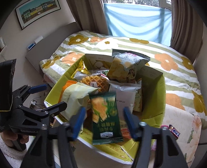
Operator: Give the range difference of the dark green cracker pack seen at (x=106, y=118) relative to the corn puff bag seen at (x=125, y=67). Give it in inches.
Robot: Approximately -2.3 inches.
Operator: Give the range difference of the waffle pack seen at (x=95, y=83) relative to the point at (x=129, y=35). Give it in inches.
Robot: Approximately -36.3 inches.
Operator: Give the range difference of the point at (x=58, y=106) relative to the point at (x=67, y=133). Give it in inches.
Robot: Approximately 2.0 inches.
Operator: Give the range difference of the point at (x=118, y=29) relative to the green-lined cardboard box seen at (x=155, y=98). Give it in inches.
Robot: Approximately 37.5 inches.
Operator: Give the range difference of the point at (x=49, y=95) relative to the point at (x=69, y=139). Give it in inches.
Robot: Approximately 6.5 inches.
